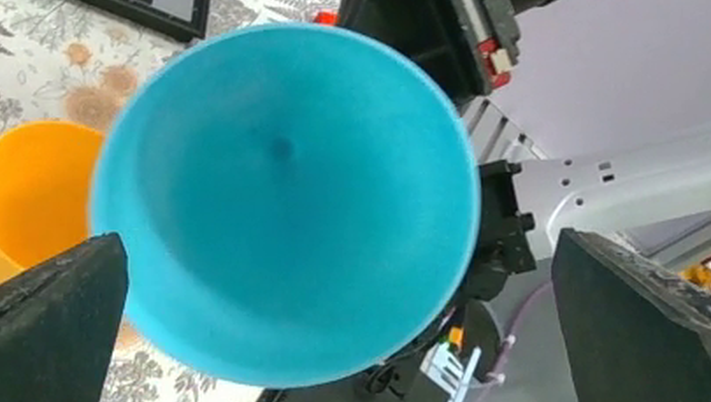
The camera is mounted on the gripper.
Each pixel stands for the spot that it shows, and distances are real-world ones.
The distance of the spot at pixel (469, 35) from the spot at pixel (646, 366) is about 21.3 cm.
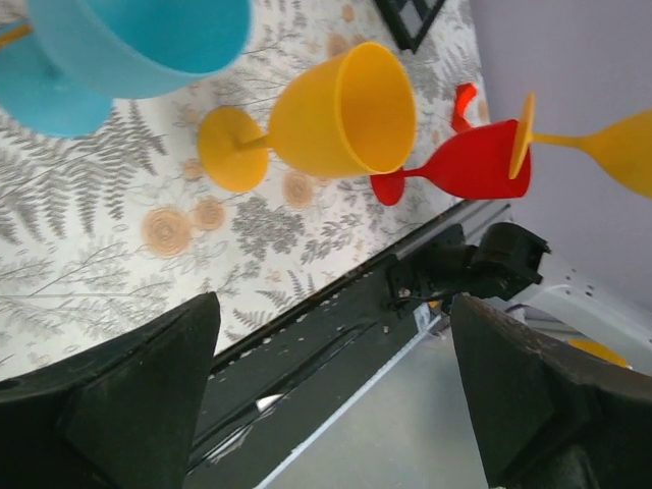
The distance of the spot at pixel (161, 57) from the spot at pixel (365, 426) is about 44.0 cm.
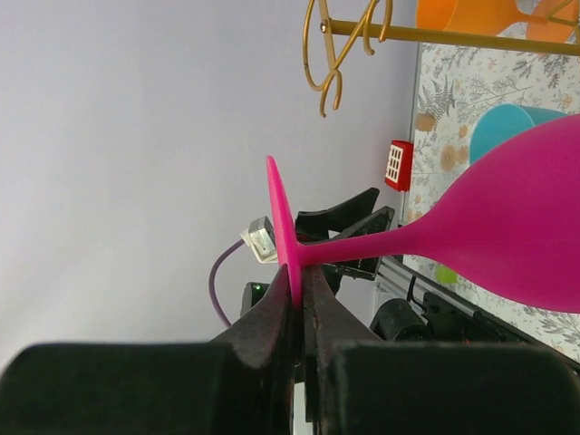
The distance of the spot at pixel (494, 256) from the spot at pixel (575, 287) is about 2.6 cm.
